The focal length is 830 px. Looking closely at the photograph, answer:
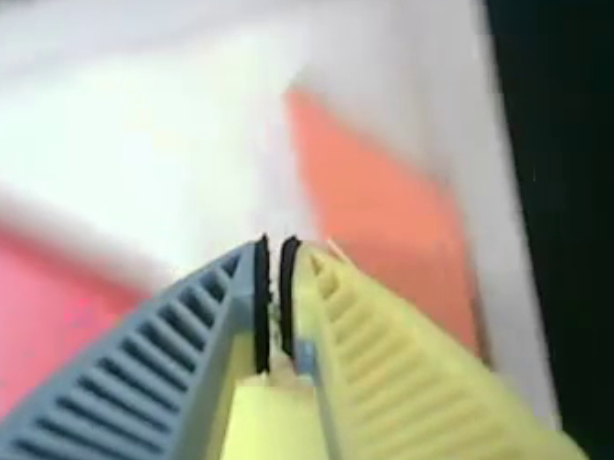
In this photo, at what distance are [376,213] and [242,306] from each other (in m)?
0.036

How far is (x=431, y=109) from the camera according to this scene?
0.446ft

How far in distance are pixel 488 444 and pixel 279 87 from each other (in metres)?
0.066

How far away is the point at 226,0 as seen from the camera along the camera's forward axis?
0.419 ft

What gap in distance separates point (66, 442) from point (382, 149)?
2.76 inches

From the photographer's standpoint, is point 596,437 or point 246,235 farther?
point 596,437

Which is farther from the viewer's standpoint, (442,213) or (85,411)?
(442,213)

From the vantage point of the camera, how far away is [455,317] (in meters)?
0.152

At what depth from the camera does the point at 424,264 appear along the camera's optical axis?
14.7cm

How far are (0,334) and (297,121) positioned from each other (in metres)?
0.062

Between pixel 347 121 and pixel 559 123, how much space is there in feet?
0.119

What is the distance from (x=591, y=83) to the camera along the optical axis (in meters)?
0.138

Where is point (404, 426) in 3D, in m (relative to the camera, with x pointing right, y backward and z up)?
(0.011, -0.095, -0.022)

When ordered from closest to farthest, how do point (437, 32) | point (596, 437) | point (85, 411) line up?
point (85, 411) < point (437, 32) < point (596, 437)

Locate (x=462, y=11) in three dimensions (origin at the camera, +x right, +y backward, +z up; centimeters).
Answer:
(2.5, -13.0, 3.5)

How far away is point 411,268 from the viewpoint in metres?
0.147

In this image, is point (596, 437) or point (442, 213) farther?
point (596, 437)

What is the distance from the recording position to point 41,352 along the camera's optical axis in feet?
0.480

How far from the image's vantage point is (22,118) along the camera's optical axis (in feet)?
0.435

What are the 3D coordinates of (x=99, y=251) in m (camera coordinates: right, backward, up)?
(-0.035, -0.143, -0.004)

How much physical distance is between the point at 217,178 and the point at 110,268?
0.024 m

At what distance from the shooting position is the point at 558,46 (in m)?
0.135

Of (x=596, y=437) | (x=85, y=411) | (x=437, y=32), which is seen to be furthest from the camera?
(x=596, y=437)
